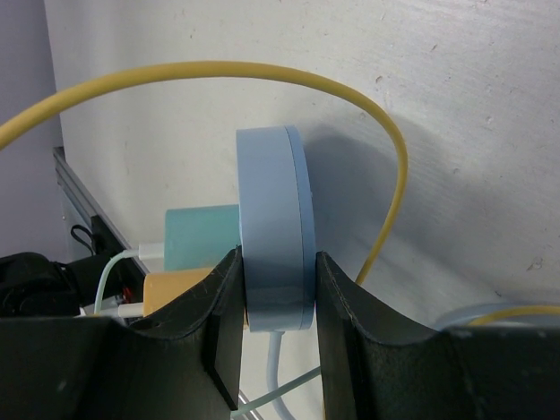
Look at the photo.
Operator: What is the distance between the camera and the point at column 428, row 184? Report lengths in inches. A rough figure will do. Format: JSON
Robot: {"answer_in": 6}
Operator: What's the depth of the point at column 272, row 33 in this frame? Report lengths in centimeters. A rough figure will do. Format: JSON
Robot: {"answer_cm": 20}
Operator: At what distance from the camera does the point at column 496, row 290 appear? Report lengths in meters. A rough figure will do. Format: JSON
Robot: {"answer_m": 0.14}
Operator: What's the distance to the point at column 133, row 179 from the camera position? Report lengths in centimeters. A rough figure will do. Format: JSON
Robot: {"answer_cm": 41}
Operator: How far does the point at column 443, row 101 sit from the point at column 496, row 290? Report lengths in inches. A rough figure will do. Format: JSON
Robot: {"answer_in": 3}
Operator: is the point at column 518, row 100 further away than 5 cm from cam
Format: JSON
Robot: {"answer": true}
